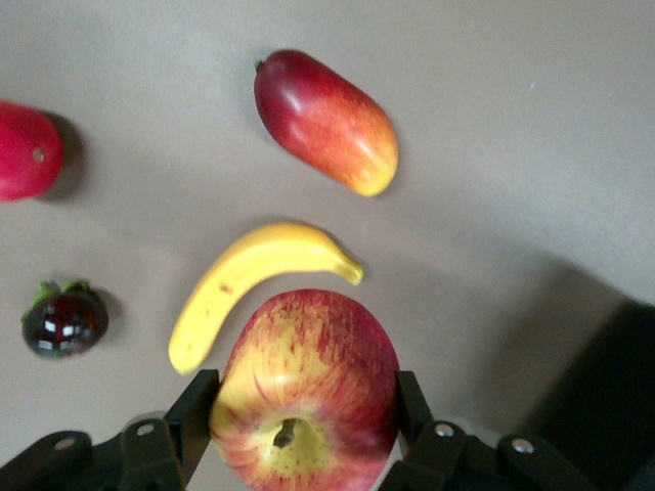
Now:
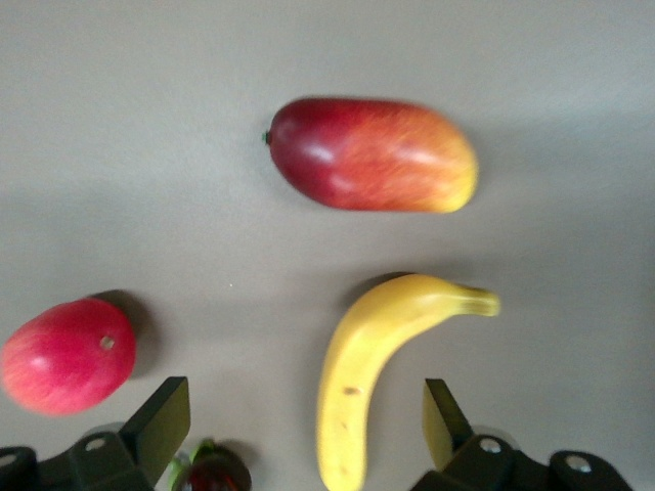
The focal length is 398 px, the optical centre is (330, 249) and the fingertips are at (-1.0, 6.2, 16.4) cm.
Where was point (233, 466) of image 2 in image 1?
[98, 309]
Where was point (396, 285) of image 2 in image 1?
[298, 228]
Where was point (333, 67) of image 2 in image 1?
[335, 41]
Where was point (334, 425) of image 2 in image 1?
[200, 309]
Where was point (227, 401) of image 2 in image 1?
[117, 256]
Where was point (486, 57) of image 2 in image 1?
[444, 100]
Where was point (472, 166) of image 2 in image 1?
[391, 170]
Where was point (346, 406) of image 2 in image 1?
[216, 299]
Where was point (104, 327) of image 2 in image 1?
[40, 142]
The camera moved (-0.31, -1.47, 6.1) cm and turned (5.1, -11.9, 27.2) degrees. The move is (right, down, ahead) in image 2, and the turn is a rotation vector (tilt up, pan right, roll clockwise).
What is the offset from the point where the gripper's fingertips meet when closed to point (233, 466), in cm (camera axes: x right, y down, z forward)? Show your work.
In image 1: (98, 309)
Lens distortion: small
Without the rotation = (98, 309) rotated by (-5.1, 11.9, -27.2) degrees = (247, 414)
Disparity in y = 414 − 466 = -52 px
Pixels from centre = 414 − 249 = 165 px
Depth = (focal length × move down − pixels from centre × move ahead) ÷ disparity = (398 × (-1.47) − 165 × 6.1) ÷ (-52) = (-585.06 − 1006.5) ÷ (-52) = -1591.56 ÷ (-52) = 30.6 cm
Right of the camera ≈ -7.6 cm
Down from the camera ≈ 16.9 cm
From the fingertips = (right, down, depth) − fingertips = (-7.6, 16.9, 30.6) − (-1.0, 6.2, 16.4) = (-6.6, 10.7, 14.2) cm
Between the fingers? no
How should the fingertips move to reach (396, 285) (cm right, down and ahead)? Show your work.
In image 1: (298, 228)
Lens distortion: small
Without the rotation = (298, 228) rotated by (-5.1, 11.9, -27.2) degrees = (380, 260)
Disparity in y = 260 − 285 = -25 px
Pixels from centre = 260 − 249 = 11 px
Depth = (focal length × move down − pixels from centre × move ahead) ÷ disparity = (398 × (-1.47) − 11 × 6.1) ÷ (-25) = (-585.06 − 67.1) ÷ (-25) = -652.16 ÷ (-25) = 26.1 cm
Right of the camera = (x − centre x) × depth ÷ focal length = (396 − 330) × 26.1 ÷ 398 = 4.3 cm
Down from the camera = (y − centre y) × depth ÷ focal length = (285 − 249) × 26.1 ÷ 398 = 2.4 cm
From the fingertips = (right, down, depth) − fingertips = (4.3, 2.4, 26.1) − (-1.0, 6.2, 16.4) = (5.3, -3.8, 9.7) cm
Between the fingers? no
